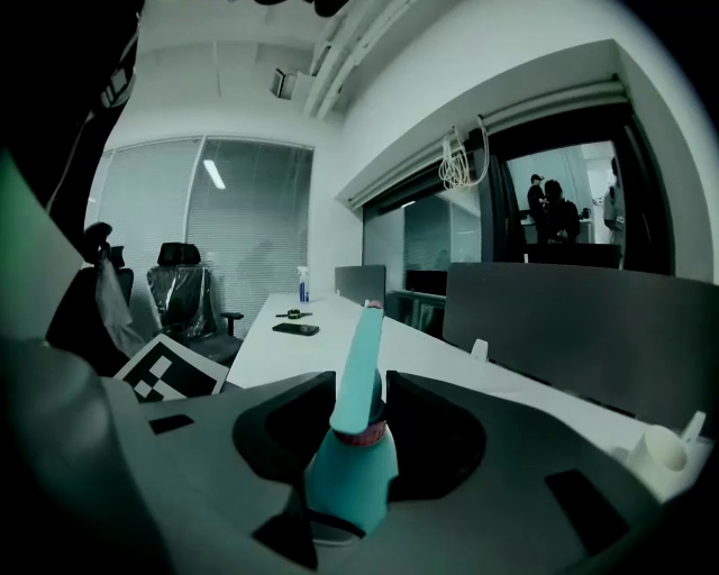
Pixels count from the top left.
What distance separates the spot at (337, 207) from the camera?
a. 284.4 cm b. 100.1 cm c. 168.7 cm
c.
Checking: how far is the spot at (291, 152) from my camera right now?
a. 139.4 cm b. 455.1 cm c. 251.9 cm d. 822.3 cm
a.
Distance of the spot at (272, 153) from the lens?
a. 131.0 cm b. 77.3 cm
a.
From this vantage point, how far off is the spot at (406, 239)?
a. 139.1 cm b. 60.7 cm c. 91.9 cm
a.
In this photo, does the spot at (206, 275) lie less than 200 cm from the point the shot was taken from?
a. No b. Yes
b.
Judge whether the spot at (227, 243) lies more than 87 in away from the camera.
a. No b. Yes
a.
